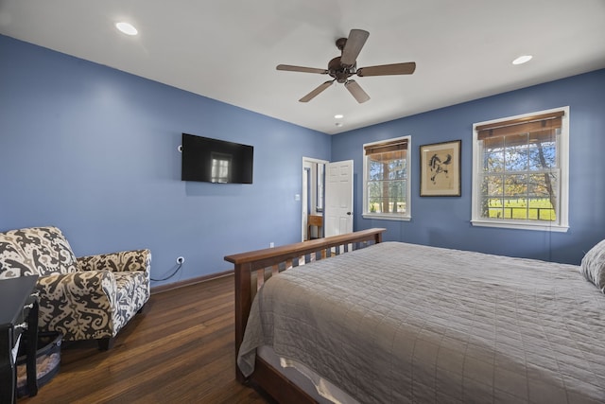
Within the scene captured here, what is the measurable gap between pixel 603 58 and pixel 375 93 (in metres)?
2.24

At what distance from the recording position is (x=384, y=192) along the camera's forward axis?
180 inches

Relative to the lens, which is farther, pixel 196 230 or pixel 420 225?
pixel 420 225

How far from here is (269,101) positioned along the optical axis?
11.6ft

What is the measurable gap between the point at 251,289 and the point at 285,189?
3.10 m

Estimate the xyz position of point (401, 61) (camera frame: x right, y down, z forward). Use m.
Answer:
(1.05, -1.48, 2.49)

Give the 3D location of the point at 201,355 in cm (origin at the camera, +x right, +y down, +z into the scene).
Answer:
(-78, 118, 181)

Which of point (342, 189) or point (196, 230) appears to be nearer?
point (196, 230)

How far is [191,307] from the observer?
2.61 m

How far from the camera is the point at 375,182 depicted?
470cm

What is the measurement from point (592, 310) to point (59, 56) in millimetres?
4422

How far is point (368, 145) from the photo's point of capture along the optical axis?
185 inches

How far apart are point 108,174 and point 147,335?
1.81 metres

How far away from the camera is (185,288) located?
3.17 meters

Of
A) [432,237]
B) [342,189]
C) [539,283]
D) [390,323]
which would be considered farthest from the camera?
[342,189]

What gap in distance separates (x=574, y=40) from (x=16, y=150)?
17.2ft

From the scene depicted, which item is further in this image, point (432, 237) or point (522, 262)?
point (432, 237)

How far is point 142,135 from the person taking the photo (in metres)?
2.89

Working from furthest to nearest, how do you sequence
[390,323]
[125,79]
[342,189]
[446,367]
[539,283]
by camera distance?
[342,189] → [125,79] → [539,283] → [390,323] → [446,367]

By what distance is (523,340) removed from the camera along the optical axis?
812mm

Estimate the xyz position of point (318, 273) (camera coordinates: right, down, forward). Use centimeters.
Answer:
(10, 46, 150)

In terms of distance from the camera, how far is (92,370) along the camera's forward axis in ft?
5.40

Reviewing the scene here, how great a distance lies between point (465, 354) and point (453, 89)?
135 inches
